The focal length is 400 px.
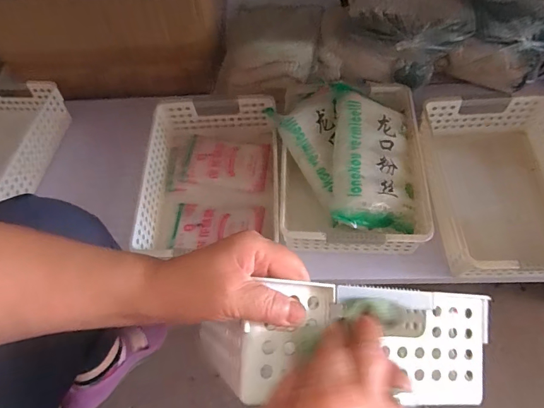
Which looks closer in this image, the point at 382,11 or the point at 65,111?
the point at 382,11

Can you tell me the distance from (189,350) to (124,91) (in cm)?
52.7

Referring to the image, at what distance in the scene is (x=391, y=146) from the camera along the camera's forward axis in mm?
602

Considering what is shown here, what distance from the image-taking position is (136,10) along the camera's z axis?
661 mm

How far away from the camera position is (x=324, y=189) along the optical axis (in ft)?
2.011

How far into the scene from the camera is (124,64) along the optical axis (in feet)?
2.473

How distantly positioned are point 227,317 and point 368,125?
429 millimetres

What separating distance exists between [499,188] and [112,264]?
621mm

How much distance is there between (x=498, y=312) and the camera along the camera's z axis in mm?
729

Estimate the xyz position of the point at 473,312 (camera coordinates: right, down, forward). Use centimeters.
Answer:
(15.9, 8.6, 31.6)

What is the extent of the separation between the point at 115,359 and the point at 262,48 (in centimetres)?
58.8

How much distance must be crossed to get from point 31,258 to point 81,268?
35mm

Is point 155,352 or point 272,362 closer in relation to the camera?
point 272,362

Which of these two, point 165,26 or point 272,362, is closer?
point 272,362

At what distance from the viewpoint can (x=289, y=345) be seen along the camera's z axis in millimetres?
269

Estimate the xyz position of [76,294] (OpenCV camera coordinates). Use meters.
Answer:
(-0.132, 0.061, 0.270)

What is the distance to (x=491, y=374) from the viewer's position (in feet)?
2.237

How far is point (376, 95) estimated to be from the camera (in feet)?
2.272

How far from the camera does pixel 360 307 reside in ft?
0.878

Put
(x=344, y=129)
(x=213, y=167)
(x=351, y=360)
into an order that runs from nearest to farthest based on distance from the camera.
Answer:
(x=351, y=360) → (x=344, y=129) → (x=213, y=167)

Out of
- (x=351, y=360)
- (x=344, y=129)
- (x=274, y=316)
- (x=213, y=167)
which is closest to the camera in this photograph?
(x=351, y=360)

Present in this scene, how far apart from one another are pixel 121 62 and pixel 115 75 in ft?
0.125

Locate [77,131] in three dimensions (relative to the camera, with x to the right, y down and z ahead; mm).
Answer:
(-393, -146, 805)
